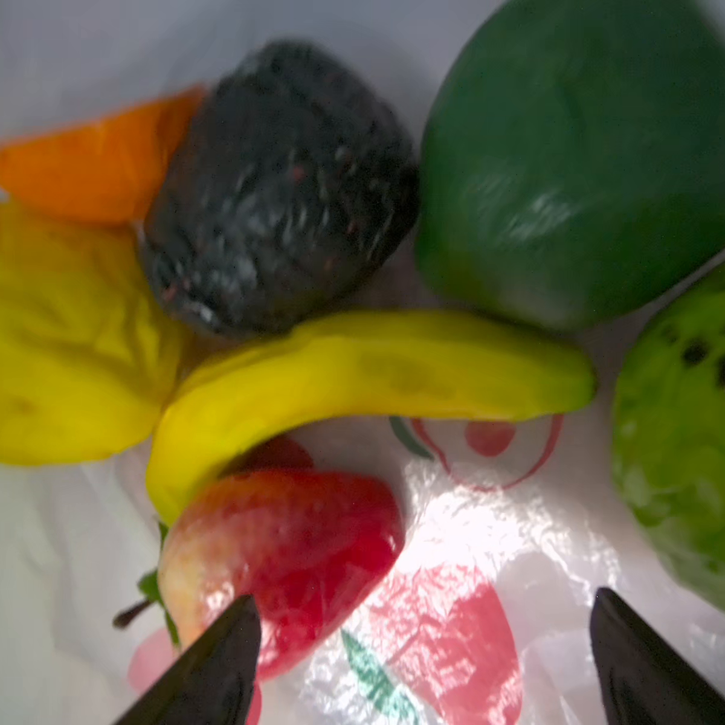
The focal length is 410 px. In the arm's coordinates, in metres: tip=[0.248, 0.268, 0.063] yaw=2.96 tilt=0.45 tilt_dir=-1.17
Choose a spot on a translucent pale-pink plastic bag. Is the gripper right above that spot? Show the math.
Translucent pale-pink plastic bag: pixel (457, 520)
Where the gripper would land: (451, 514)
Error right in the picture ≈ 0.002 m
Error up in the picture ≈ -0.002 m
Picture right, in the arm's axes = (cos(yaw), sin(yaw)) = (cos(2.96), sin(2.96)) = (-0.984, 0.181)
Picture up, in the arm's axes = (-sin(yaw), cos(yaw)) = (-0.181, -0.984)
Move = error right × picture right + error up × picture up = 0.002 × (-0.984, 0.181) + (-0.002) × (-0.181, -0.984) = (-0.002, 0.002) m
Target = tip + move = (0.248, 0.268) + (-0.002, 0.002) = (0.246, 0.270) m
Distance to move = √((-0.002)² + 0.002²) = 0.003 m
Lined up (within 0.02 m)? 0.003 < 0.02, so yes
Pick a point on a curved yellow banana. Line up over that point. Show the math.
Curved yellow banana: pixel (362, 376)
Where the gripper would land: (451, 514)
Error right in the picture ≈ -0.017 m
Error up in the picture ≈ 0.049 m
Picture right, in the arm's axes = (cos(yaw), sin(yaw)) = (cos(2.96), sin(2.96)) = (-0.984, 0.181)
Picture up, in the arm's axes = (-sin(yaw), cos(yaw)) = (-0.181, -0.984)
Move = error right × picture right + error up × picture up = -0.017 × (-0.984, 0.181) + 0.049 × (-0.181, -0.984) = (0.008, -0.051) m
Target = tip + move = (0.248, 0.268) + (0.008, -0.051) = (0.256, 0.217) m
Distance to move = √(0.008² + (-0.051)²) = 0.052 m
Lined up already (within 0.02 m)? 0.052 ≥ 0.02, so no
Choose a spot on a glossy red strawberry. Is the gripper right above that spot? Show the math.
Glossy red strawberry: pixel (288, 539)
Where the gripper would land: (451, 514)
Error right in the picture ≈ -0.038 m
Error up in the picture ≈ 0.006 m (measured in the arm's xy plane; from this camera angle, the point appears below the landing spot)
Picture right, in the arm's axes = (cos(yaw), sin(yaw)) = (cos(2.96), sin(2.96)) = (-0.984, 0.181)
Picture up, in the arm's axes = (-sin(yaw), cos(yaw)) = (-0.181, -0.984)
Move = error right × picture right + error up × picture up = -0.038 × (-0.984, 0.181) + 0.006 × (-0.181, -0.984) = (0.036, -0.013) m
Target = tip + move = (0.248, 0.268) + (0.036, -0.013) = (0.284, 0.255) m
Distance to move = √(0.036² + (-0.013)²) = 0.038 m
Lined up (within 0.02 m)? 0.038 ≥ 0.02, so no
